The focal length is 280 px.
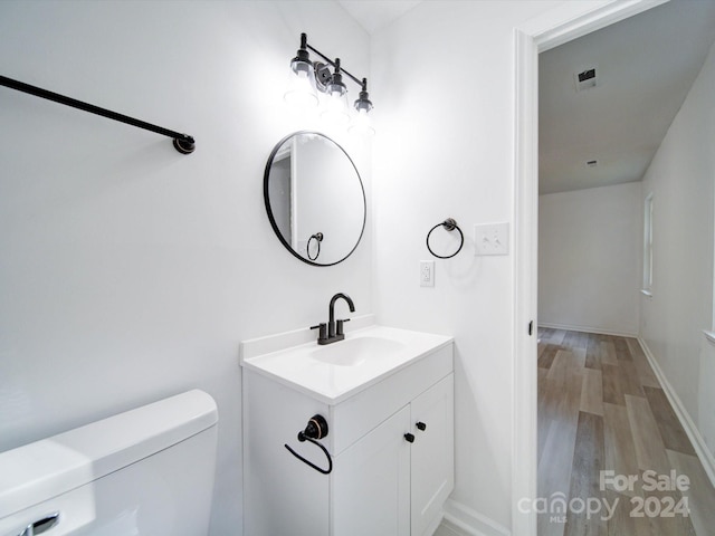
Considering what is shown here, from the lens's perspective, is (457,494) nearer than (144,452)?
No

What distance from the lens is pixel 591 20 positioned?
102 cm

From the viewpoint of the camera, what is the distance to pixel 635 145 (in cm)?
314

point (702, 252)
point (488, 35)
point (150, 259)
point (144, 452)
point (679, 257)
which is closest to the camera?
point (144, 452)

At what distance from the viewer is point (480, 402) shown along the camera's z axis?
4.02 ft

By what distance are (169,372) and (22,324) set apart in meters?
0.34

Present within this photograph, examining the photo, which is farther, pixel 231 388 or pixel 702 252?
pixel 702 252

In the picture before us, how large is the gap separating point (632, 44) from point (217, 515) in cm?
314

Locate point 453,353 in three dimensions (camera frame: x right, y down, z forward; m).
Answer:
(0.44, 0.40, 1.30)

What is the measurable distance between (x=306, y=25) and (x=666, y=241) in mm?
3774

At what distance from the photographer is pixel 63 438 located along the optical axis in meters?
0.62

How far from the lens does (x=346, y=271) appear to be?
1.46m

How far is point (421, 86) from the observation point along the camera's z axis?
1.41 metres

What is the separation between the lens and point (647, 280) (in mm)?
3980

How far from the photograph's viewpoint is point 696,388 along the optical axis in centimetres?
190

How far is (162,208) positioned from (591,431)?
283 cm

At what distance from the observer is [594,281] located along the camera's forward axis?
4.74 meters

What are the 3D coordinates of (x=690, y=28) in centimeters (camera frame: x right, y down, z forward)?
(186, -134, 156)

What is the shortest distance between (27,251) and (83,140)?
12.0 inches

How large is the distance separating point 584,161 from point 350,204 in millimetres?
3759

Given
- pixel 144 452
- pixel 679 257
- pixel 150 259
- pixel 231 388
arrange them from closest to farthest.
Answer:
pixel 144 452 → pixel 150 259 → pixel 231 388 → pixel 679 257

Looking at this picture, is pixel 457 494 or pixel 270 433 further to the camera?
pixel 457 494

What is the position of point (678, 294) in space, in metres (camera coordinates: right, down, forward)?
(2.72, 0.22, 2.37)
